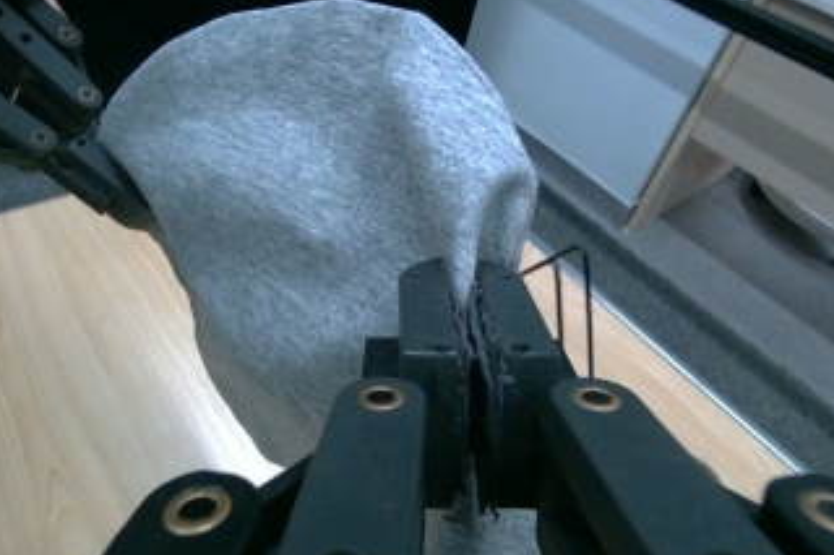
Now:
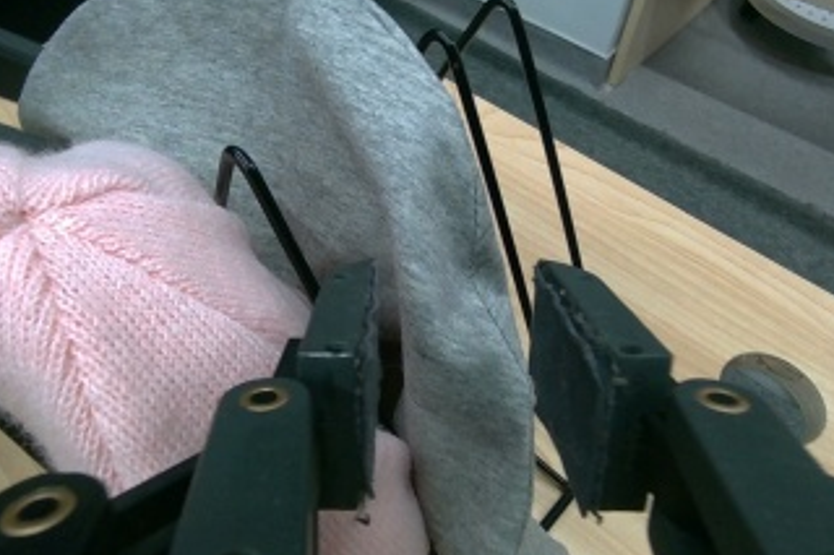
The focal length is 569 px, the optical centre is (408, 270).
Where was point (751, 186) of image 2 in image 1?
[736, 341]
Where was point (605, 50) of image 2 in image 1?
[630, 200]
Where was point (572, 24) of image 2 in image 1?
[605, 173]
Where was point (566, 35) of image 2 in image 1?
[599, 180]
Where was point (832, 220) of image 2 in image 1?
[801, 385]
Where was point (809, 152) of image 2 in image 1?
[790, 322]
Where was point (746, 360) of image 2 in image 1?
hidden
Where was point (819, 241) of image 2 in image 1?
[787, 400]
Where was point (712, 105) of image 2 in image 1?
[713, 264]
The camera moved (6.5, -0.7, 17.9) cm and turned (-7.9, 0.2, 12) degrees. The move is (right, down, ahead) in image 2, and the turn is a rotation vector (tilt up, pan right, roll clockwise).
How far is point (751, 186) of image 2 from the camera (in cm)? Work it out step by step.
Same point in image 1: (736, 341)
Lens distortion: small
With the camera's turn undone = (736, 341) rotated by (7.9, -0.2, -12) degrees = (733, 193)
Shift in x = 733 - 751 = -18 px
Pixels from centre = 733 - 408 = 325 px
Depth = (focal length * move right - pixels from centre * move ahead) / shift = (569 * 6.5 - 325 * 17.9) / (-18) = (3698.5 - 5817.5) / (-18) = -2119 / (-18) = 117.7 cm
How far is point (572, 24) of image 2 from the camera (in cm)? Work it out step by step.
Same point in image 1: (605, 173)
Lens distortion: small
With the camera's turn undone = (605, 173) rotated by (7.9, -0.2, -12) degrees = (577, 50)
Shift in y = 50 - 24 = 26 px
Pixels from centre = 50 - 270 = -220 px
Depth = (focal length * move down - pixels from centre * move ahead) / shift = (569 * (-0.7) - (-220) * 17.9) / 26 = (-398.3 - (-3938)) / 26 = 3539.7 / 26 = 136.1 cm
